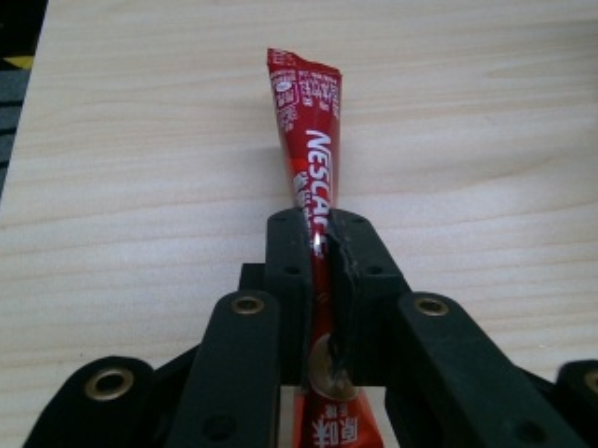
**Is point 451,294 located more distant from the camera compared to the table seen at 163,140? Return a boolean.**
false

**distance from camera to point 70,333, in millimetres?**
124

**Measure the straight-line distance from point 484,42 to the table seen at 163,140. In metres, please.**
0.155

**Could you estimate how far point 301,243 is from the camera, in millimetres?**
91

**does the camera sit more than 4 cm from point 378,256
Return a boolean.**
true

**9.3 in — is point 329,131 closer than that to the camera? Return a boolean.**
true

